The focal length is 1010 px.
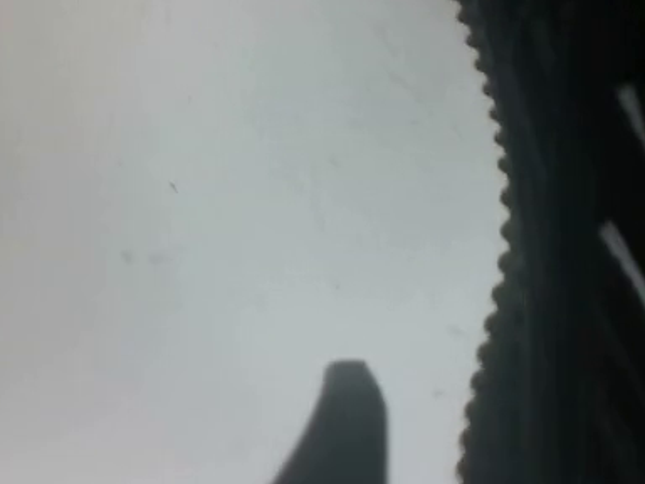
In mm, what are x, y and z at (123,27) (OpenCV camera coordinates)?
(-77, -83, 390)

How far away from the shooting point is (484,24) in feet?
1.269

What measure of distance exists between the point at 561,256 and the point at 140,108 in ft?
0.552

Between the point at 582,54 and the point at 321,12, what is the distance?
100 mm

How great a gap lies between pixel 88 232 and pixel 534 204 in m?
0.168

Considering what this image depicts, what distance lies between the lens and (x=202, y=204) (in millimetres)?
381

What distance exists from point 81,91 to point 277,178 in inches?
3.27

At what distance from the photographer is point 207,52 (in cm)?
38.9

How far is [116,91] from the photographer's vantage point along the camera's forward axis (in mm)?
387

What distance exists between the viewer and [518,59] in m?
0.384

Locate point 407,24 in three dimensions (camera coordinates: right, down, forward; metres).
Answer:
(0.033, -0.084, 0.390)

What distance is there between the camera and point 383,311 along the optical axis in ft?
1.234

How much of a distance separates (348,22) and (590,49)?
9.2 cm

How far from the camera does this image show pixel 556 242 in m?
0.376

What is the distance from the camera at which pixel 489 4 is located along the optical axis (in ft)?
1.269

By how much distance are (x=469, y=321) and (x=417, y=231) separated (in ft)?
0.127

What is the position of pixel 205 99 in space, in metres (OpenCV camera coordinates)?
(-0.045, -0.055, 0.386)

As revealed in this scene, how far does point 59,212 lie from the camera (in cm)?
38.1
